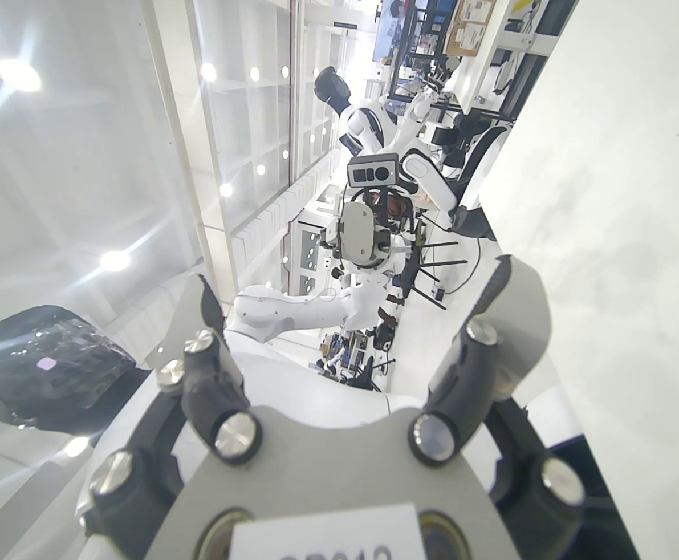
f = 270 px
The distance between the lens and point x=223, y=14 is 134 inches.
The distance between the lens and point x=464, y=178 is 67 inches.
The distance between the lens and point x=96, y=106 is 106 inches.
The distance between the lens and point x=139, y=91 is 118 inches.
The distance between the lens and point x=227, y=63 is 147 inches.
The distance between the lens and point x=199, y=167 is 154 inches.
